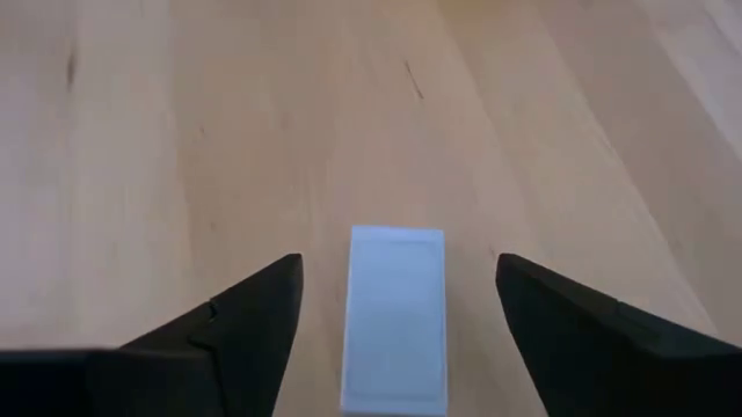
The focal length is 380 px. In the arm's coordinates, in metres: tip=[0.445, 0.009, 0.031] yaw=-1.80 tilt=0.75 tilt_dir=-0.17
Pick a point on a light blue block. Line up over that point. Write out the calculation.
Light blue block: pixel (395, 375)
Spot straight below the gripper: (403, 285)
Gap right in the picture ~ -0.003 m
Gap up in the picture ~ -0.028 m
Picture right, in the arm's axes = (cos(yaw), sin(yaw)) = (cos(-1.80), sin(-1.80)) = (-0.227, -0.974)
Picture up, in the arm's axes = (-sin(yaw), cos(yaw)) = (0.974, -0.227)
Move = gap right * picture right + gap up * picture up = -0.003 * (-0.227, -0.974) + (-0.028) * (0.974, -0.227) = (-0.027, 0.009) m
Target = tip + move = (0.445, 0.009) + (-0.027, 0.009) = (0.418, 0.018) m
Length of the move = sqrt((-0.027)**2 + 0.009**2) = 0.028 m
Already lined up (within 0.02 m)? 0.028 >= 0.02, so no
